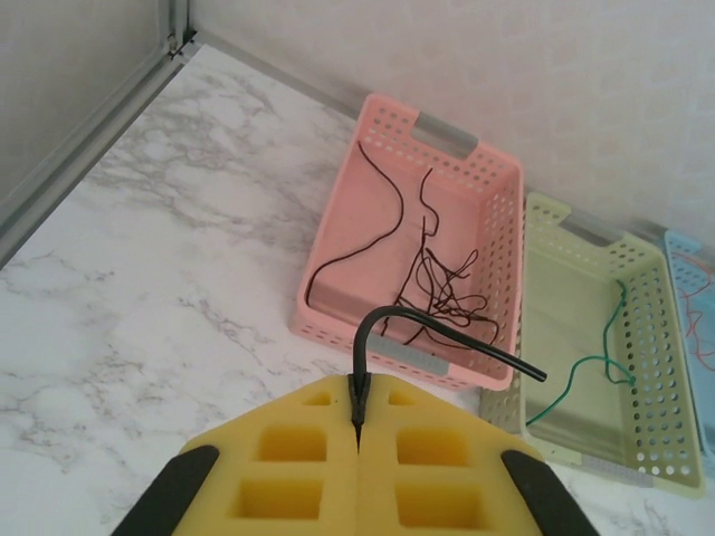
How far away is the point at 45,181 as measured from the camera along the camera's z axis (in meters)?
0.422

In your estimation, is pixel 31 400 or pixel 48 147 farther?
pixel 48 147

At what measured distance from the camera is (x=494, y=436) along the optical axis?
0.069 meters

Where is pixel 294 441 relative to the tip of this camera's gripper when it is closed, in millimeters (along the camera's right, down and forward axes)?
(-11, 0, -22)

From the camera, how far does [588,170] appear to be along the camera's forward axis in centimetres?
58.0

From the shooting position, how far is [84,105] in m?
0.474

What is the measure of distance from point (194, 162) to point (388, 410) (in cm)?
46.5

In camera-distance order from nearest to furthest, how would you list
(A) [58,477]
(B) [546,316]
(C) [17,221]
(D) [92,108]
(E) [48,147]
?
(A) [58,477] < (C) [17,221] < (E) [48,147] < (D) [92,108] < (B) [546,316]

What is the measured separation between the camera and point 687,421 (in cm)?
44.7

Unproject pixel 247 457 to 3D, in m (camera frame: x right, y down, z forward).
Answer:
(-0.016, 0.028, 0.064)

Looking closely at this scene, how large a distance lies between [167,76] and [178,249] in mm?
243

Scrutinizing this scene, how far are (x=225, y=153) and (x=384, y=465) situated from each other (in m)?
0.489

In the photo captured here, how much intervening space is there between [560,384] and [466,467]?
20.11 inches

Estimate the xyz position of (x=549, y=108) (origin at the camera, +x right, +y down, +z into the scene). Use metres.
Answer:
(0.235, -0.192, 0.525)

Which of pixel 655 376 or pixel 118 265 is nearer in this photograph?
pixel 118 265

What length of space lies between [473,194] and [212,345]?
0.376 meters

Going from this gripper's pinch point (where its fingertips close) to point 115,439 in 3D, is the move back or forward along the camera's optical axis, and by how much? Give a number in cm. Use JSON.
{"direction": "forward", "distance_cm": 25.1}

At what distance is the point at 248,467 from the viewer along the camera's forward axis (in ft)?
0.200

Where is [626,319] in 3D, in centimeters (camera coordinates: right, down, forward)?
(35.1, 6.9, 56.1)

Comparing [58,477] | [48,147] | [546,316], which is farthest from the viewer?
[546,316]

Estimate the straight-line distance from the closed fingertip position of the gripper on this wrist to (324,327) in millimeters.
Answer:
264

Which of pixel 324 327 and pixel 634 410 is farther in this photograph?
pixel 634 410

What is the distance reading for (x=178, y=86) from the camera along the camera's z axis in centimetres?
51.6

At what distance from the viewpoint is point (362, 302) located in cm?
46.9

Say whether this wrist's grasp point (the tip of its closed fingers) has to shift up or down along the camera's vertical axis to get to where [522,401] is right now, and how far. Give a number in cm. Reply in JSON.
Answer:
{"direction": "down", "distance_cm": 9.1}

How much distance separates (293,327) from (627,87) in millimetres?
444

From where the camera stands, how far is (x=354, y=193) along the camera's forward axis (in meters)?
0.528
